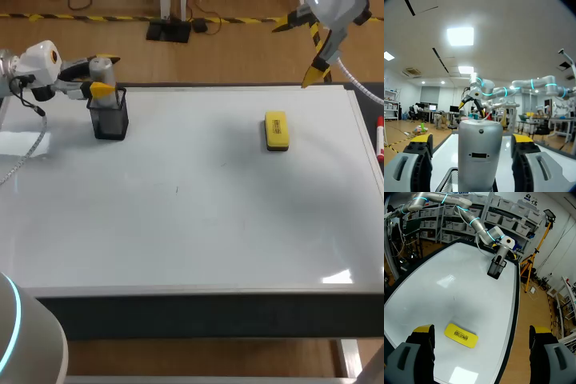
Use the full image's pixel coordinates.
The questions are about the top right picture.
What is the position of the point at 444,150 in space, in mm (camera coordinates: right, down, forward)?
(-169, 264, 323)

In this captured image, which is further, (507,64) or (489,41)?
(507,64)

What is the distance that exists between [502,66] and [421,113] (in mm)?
5185

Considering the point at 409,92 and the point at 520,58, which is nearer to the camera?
the point at 520,58

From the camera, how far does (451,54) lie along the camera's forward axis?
2.35 metres

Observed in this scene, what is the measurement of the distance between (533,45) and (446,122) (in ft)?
14.60

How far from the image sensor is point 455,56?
8.102ft

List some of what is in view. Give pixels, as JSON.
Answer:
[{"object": "probe", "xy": [480, 152]}]

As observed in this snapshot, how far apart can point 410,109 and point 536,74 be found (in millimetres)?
7129

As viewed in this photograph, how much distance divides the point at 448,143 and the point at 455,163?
8.20 inches

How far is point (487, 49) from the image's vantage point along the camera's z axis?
2.16 m

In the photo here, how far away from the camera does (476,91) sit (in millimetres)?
522

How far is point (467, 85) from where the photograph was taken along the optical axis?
508.0cm

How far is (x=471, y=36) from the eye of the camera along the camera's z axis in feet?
5.30

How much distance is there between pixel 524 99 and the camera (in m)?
5.12

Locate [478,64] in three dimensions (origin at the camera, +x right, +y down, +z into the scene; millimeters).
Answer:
(-38, -1164, 2997)

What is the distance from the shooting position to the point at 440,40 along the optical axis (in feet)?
5.58

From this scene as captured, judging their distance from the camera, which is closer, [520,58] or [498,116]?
[520,58]
